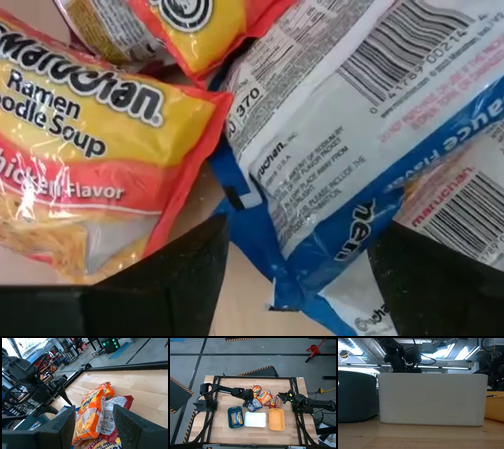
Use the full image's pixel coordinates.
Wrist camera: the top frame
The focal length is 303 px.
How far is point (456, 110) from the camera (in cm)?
7.4
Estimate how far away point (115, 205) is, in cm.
12.9
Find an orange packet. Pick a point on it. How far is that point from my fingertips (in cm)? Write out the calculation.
Where the fingertips would meet: at (296, 223), depth ≈ 11.0 cm
Orange packet: at (70, 159), depth ≈ 12.7 cm
Forward = object depth − fingertip depth = 12.7 − 11.0 = 1.7 cm
Right of the fingertips ≈ -9.4 cm
Down from the fingertips ≈ -2.4 cm
Total distance = √(forward² + right² + down²) = √(1.7² + (-9.4)² + (-2.4)²) = 9.8 cm
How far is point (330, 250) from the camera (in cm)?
9.4
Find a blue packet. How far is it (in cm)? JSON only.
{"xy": [293, 261], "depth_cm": 10.1}
